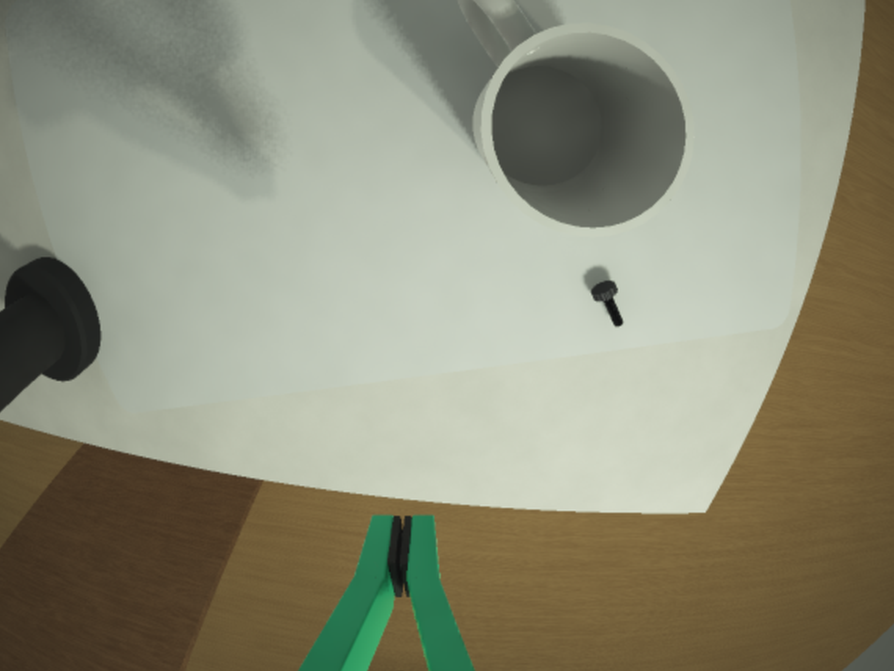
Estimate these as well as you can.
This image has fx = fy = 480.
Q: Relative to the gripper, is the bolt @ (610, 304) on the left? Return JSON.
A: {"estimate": false}
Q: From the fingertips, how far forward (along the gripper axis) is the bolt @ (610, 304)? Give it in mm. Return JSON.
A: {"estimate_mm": 137}
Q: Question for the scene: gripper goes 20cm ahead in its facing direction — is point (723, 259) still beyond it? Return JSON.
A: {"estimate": false}
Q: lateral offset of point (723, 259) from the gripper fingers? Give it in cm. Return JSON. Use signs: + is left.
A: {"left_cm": -16.9}
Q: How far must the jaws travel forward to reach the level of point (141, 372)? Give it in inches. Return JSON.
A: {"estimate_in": 5.9}
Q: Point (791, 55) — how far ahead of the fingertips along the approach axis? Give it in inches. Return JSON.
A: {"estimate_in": 5.7}
